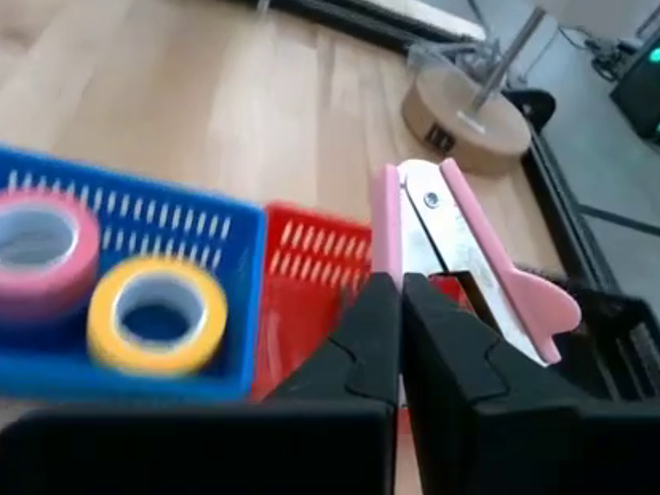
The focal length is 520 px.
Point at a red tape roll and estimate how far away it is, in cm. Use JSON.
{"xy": [24, 237], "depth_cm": 24.8}
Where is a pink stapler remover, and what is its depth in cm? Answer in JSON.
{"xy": [433, 237], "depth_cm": 13.0}
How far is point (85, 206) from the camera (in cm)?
28.2
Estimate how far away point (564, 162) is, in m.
2.640
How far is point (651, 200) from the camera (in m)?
2.730
